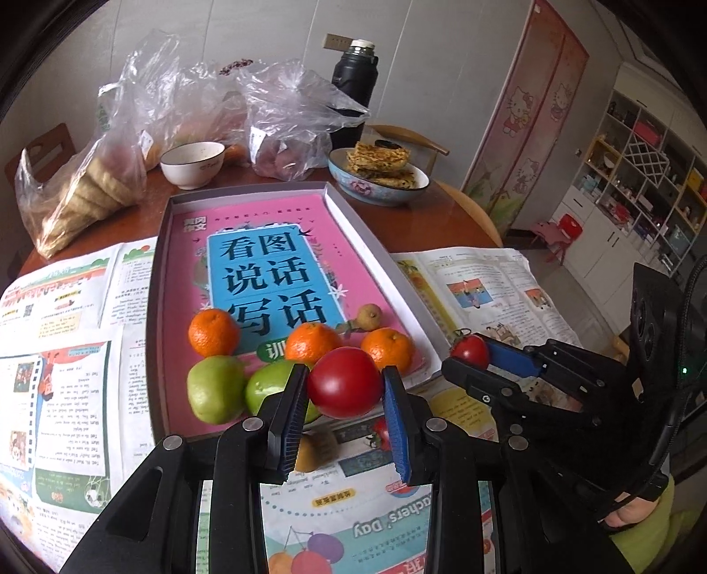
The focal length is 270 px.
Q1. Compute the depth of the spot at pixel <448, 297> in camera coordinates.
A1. ~312 mm

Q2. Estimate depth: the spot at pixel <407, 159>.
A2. ~437 mm

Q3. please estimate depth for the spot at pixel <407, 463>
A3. ~69 mm

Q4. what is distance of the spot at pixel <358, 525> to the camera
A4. ~139 mm

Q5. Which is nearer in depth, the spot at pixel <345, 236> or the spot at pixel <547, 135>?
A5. the spot at pixel <345, 236>

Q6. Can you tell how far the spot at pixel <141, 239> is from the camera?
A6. ~272 mm

